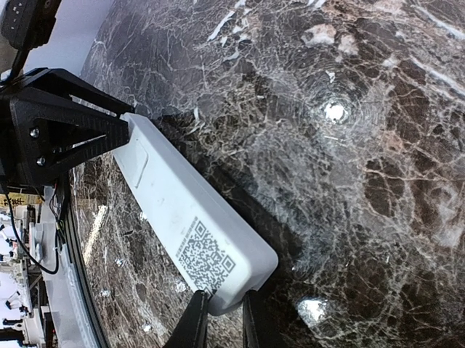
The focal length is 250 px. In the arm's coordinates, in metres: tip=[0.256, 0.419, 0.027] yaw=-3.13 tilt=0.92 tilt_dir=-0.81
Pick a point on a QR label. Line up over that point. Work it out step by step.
QR label: at (207, 264)
Going straight down, the gripper lands at: (226, 300)
Gap right in the picture ~ -0.005 m
Gap up in the picture ~ 0.016 m
Picture right, in the arm's axes = (cos(yaw), sin(yaw)) = (cos(-3.13), sin(-3.13)) = (-1.000, -0.012)
Picture up, in the arm's axes = (-sin(yaw), cos(yaw)) = (0.012, -1.000)
Move = gap right * picture right + gap up * picture up = -0.005 * (-1.000, -0.012) + 0.016 * (0.012, -1.000) = (0.005, -0.016) m
New position = tip + move = (0.256, 0.419) + (0.005, -0.016) = (0.261, 0.403) m
Length of the move = sqrt(0.005**2 + (-0.016)**2) = 0.017 m
Lined up already (within 0.02 m)? 0.017 < 0.02, so yes
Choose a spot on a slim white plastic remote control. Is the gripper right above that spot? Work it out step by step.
Slim white plastic remote control: at (221, 257)
Going straight down, the gripper lands at: (226, 300)
Gap right in the picture ~ 0.003 m
Gap up in the picture ~ 0.019 m
Picture right, in the arm's axes = (cos(yaw), sin(yaw)) = (cos(-3.13), sin(-3.13)) = (-1.000, -0.012)
Picture up, in the arm's axes = (-sin(yaw), cos(yaw)) = (0.012, -1.000)
Move = gap right * picture right + gap up * picture up = 0.003 * (-1.000, -0.012) + 0.019 * (0.012, -1.000) = (-0.003, -0.019) m
New position = tip + move = (0.256, 0.419) + (-0.003, -0.019) = (0.253, 0.400) m
Length of the move = sqrt((-0.003)**2 + (-0.019)**2) = 0.019 m
Lined up (within 0.02 m)? 0.019 < 0.02, so yes
